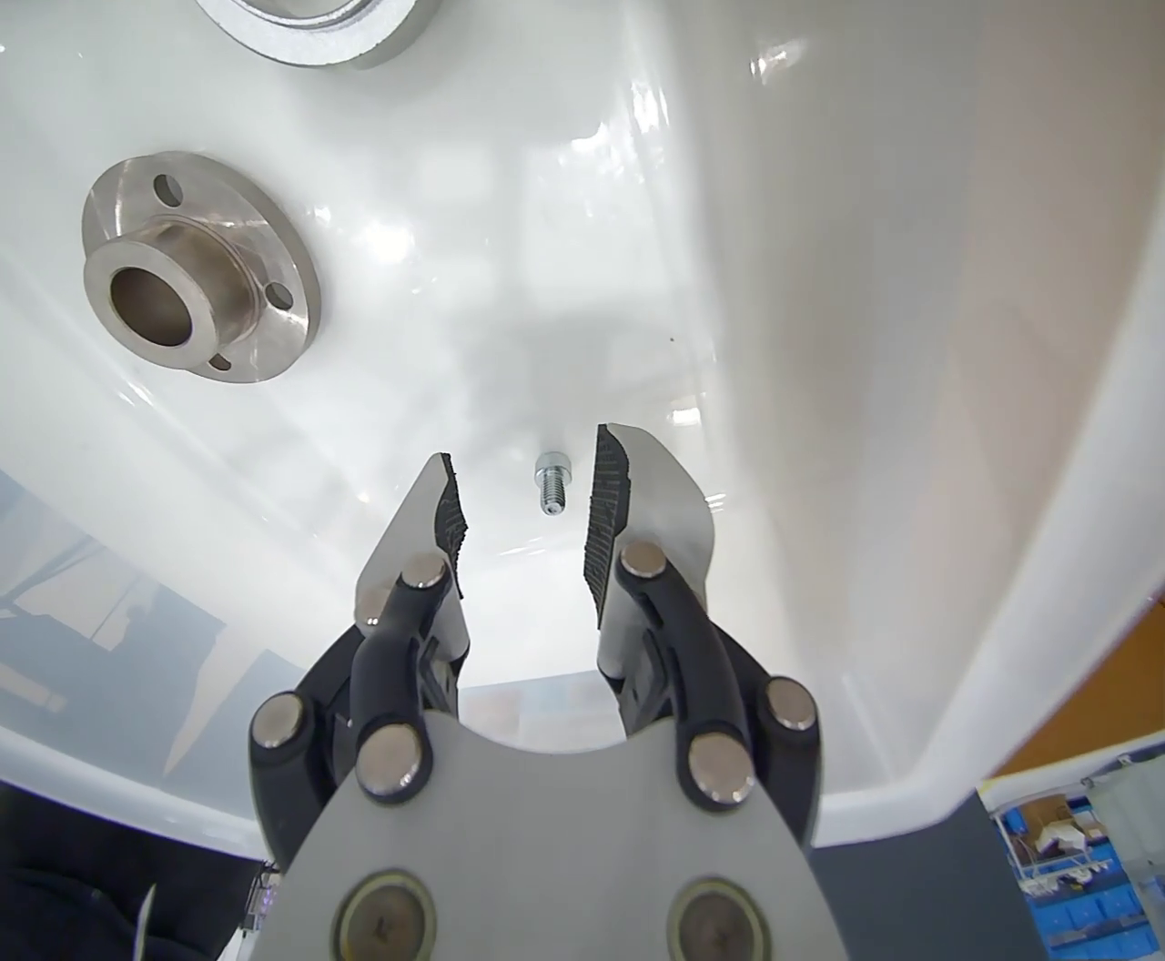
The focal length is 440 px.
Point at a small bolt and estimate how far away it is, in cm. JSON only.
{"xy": [549, 484], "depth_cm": 14.6}
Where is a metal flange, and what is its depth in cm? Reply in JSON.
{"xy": [199, 269], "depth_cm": 9.0}
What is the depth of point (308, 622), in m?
0.228
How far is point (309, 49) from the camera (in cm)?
7.3
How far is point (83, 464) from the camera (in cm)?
15.6
